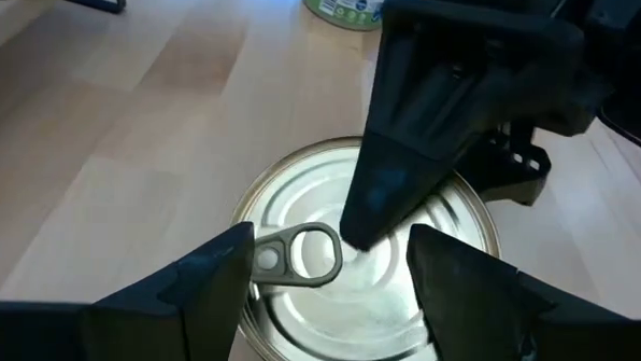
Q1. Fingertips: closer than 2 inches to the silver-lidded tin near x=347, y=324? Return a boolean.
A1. true

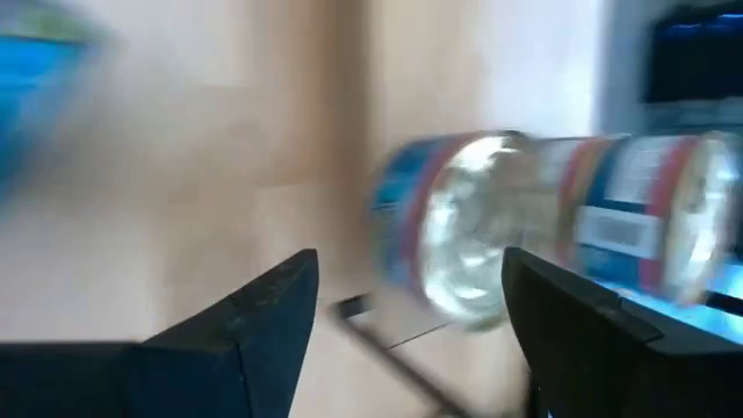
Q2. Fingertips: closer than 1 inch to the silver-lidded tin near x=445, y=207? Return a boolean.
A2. false

